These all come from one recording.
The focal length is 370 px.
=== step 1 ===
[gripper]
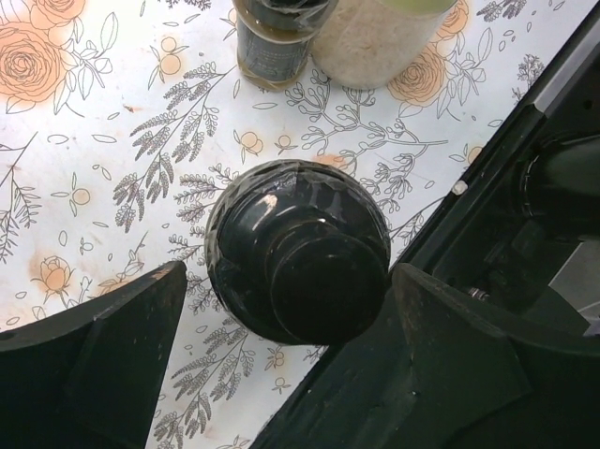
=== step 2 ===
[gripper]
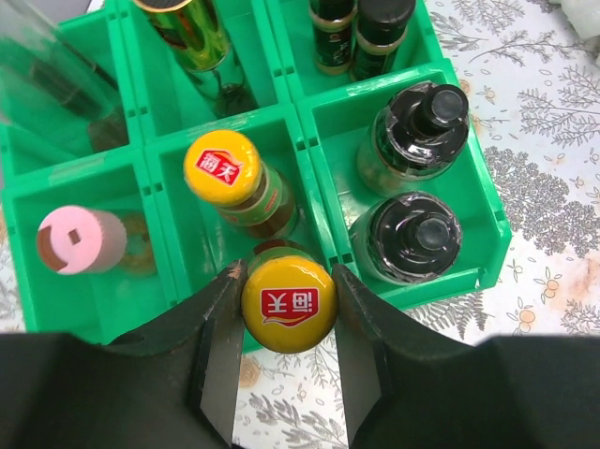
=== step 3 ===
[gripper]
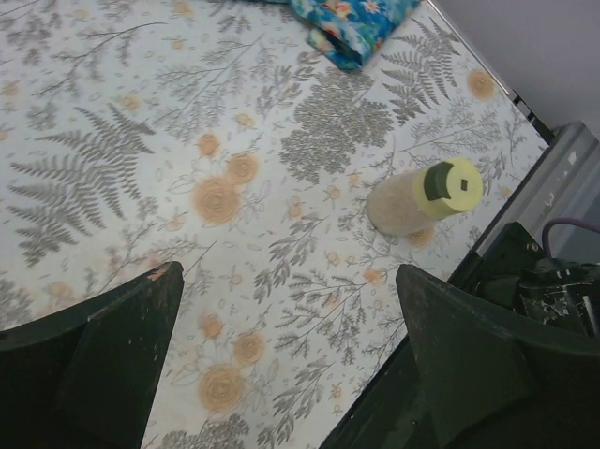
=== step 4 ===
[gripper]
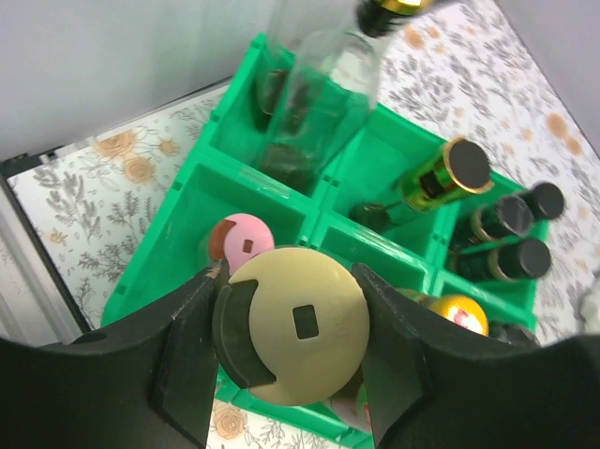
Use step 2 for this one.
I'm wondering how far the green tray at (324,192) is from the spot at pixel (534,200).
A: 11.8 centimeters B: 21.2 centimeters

B

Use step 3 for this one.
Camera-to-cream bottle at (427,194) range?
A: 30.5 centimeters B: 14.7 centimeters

A

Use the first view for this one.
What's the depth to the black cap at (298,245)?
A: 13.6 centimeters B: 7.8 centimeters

B

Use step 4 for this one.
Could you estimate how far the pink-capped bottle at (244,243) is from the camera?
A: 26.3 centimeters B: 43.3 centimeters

A

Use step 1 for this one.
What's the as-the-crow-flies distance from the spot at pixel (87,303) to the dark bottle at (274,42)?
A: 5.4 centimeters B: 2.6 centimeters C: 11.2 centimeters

C

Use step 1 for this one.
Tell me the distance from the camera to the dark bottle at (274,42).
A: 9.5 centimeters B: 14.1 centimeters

B

